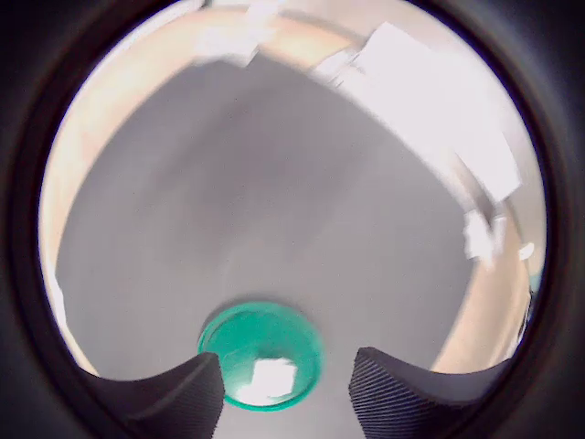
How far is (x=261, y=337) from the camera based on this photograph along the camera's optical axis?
151 mm

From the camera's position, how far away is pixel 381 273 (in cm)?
18.0

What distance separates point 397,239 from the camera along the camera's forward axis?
0.19 metres

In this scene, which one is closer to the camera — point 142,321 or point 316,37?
point 142,321

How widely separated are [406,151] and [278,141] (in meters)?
0.12

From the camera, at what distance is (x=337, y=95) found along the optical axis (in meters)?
0.21

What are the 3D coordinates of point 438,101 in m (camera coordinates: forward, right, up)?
(0.230, 0.185, 0.163)

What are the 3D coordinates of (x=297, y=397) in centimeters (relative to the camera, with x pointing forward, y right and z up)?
(14.3, 0.2, -12.3)

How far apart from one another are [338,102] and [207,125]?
0.380ft

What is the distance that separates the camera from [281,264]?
0.17 meters

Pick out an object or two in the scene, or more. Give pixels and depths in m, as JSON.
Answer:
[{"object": "green lid", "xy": [249, 331], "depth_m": 0.150}, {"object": "white terminal", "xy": [272, 378], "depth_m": 0.144}]

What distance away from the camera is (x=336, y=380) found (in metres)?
0.15

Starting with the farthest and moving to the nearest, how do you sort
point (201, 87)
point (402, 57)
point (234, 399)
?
point (402, 57) > point (201, 87) > point (234, 399)

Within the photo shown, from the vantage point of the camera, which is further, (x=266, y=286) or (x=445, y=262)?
(x=445, y=262)

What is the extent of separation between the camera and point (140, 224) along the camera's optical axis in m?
0.15

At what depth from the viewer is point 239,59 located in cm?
19.8

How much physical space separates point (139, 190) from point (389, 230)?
19.4 cm

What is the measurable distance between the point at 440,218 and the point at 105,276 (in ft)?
0.96
